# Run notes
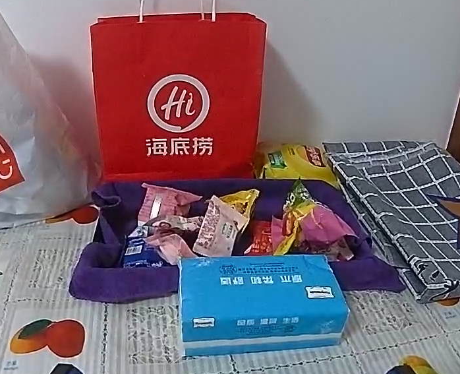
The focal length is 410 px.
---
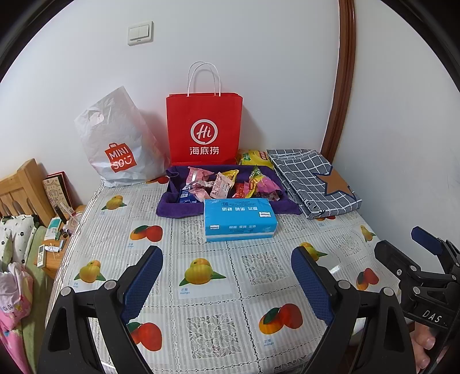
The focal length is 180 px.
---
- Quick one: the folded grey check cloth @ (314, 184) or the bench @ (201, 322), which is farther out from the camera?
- the folded grey check cloth
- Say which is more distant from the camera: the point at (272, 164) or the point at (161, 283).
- the point at (272, 164)
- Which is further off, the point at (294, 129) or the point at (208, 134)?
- the point at (294, 129)
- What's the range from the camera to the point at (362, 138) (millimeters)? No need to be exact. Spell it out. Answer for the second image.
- five hundred thirty millimetres
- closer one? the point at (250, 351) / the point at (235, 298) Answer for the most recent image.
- the point at (250, 351)
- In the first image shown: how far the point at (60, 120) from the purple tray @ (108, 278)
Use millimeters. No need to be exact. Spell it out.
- two hundred sixty-four millimetres
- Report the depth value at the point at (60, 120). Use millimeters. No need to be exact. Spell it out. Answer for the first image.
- five hundred forty-three millimetres
